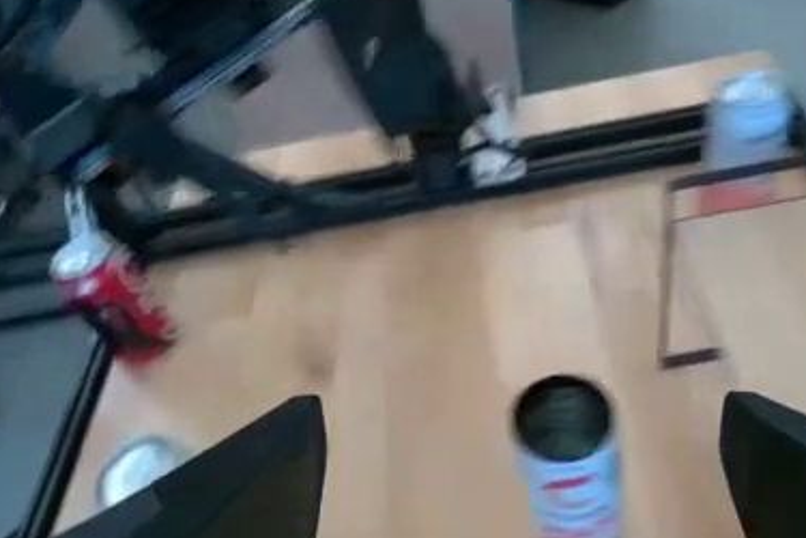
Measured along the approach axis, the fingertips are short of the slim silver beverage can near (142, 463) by 29 centimeters.
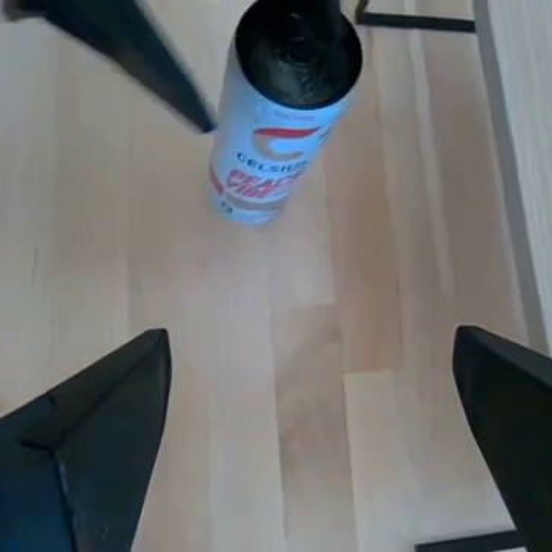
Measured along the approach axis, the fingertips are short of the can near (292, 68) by 13 centimeters.
